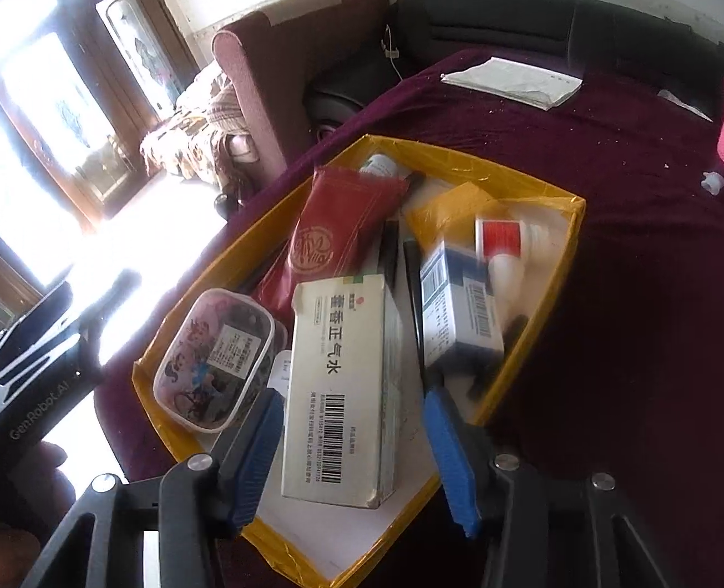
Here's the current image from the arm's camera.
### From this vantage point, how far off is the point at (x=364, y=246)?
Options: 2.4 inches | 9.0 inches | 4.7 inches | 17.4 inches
9.0 inches

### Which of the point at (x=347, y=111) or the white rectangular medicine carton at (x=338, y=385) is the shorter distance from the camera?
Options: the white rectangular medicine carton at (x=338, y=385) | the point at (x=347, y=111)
the white rectangular medicine carton at (x=338, y=385)

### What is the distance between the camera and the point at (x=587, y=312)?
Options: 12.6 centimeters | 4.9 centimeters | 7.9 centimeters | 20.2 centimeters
20.2 centimeters

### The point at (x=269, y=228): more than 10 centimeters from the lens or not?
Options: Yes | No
Yes

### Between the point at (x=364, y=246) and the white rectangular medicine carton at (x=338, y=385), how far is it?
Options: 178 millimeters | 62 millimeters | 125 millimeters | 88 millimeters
125 millimeters

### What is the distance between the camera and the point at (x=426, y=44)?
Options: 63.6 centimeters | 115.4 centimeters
115.4 centimeters

